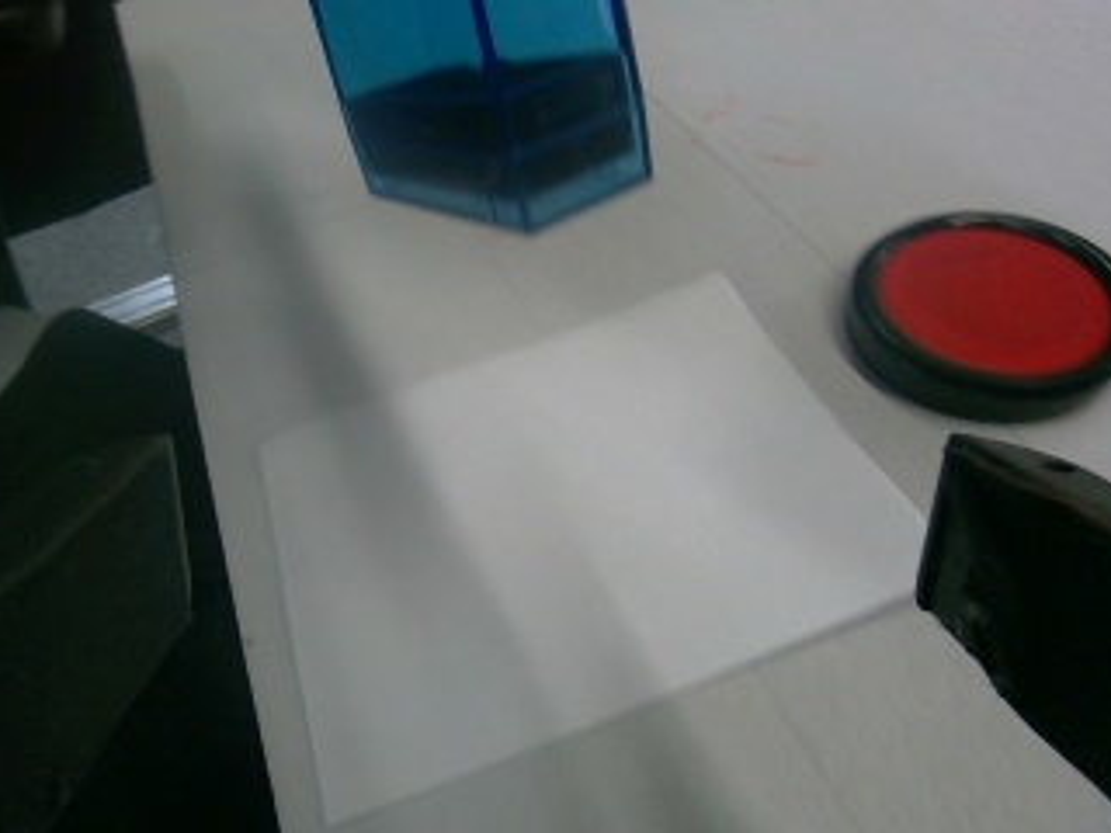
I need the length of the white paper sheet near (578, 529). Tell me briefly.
Roughly 15.0 centimeters at its longest.
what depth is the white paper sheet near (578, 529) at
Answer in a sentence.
It's about 19.2 centimeters away.
